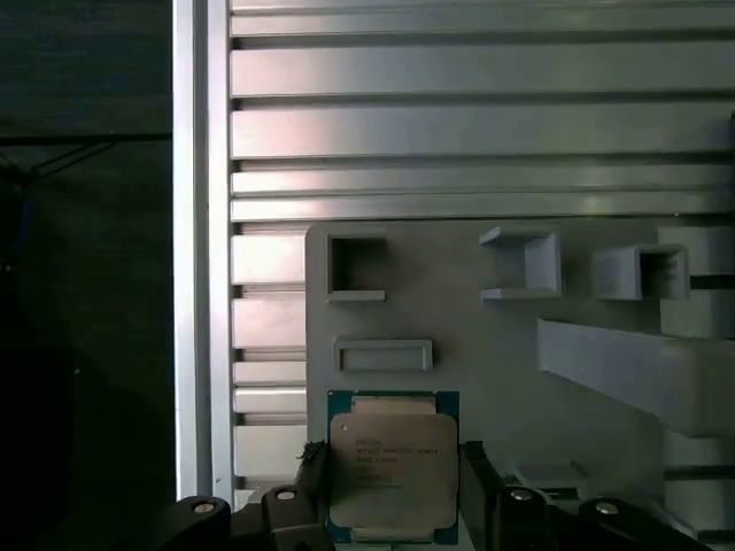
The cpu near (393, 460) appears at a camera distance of 15.1 cm.
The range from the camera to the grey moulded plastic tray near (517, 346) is 27.8 cm.
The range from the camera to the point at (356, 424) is 15.3 cm.
